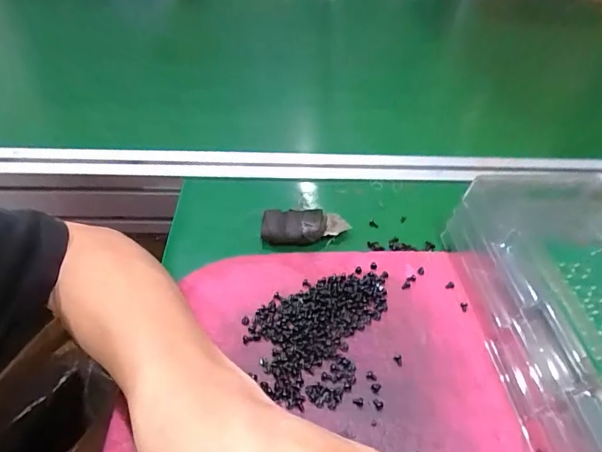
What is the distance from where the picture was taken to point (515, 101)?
3.778 feet

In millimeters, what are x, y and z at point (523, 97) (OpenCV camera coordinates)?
(603, -349, 1139)

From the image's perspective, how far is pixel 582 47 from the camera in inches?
38.93

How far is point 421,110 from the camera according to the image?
3.580ft

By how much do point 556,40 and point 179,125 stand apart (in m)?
0.96

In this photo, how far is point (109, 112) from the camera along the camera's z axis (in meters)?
1.38

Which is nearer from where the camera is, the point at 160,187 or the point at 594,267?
the point at 594,267

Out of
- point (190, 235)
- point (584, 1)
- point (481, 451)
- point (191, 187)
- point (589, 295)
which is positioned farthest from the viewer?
point (584, 1)

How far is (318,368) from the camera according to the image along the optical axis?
26.7cm

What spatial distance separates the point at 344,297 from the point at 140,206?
10.10 inches

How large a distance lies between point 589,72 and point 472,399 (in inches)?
44.54

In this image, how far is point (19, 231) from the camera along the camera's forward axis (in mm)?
277

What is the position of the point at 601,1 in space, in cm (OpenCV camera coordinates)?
(61.1, -45.6, 85.3)

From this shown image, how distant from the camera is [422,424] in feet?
0.81

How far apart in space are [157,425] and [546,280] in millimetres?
249

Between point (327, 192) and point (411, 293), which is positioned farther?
point (327, 192)

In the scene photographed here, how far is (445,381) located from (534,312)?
0.07 m

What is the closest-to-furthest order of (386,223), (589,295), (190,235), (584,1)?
(589,295)
(386,223)
(190,235)
(584,1)

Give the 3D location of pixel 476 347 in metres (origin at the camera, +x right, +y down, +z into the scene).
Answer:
(0.119, 0.082, 0.284)

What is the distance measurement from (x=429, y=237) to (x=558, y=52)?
2.993 feet

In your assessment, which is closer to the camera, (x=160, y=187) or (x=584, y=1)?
(x=160, y=187)

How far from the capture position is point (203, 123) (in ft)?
3.43

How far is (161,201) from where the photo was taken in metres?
0.43
